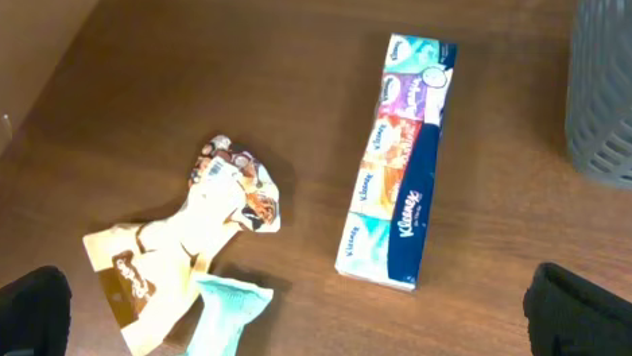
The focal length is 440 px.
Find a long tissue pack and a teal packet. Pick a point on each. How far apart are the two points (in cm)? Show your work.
Long tissue pack: pixel (382, 248), depth ≈ 39.5 cm
Teal packet: pixel (237, 301), depth ≈ 42.8 cm
Offset across the image ≈ 14.9 cm
Depth offset = 42.8 - 39.5 = 3.3 cm
Straight-line distance = √(offset across the image² + depth offset²) = √(14.9² + 3.3²) = 15.3 cm
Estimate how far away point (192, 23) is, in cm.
65.1
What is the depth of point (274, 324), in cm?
43.6
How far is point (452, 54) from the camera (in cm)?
47.4
